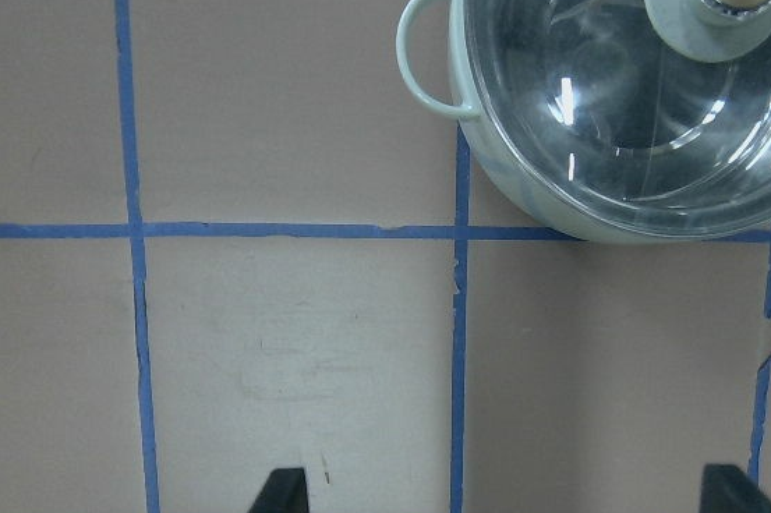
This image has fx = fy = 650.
how far ahead along the gripper direction is the lid
Use a full sentence. Ignoring sideways offset, the lid is ahead of the fingertips along the gripper's pointing direction by 30.1 centimeters.
In the wrist view, how should the gripper be shifted to sit in line with the lid? Use a full sentence. Lining up the fingers on the lid means moving them 11.8 centimeters right and 10.0 centimeters up.
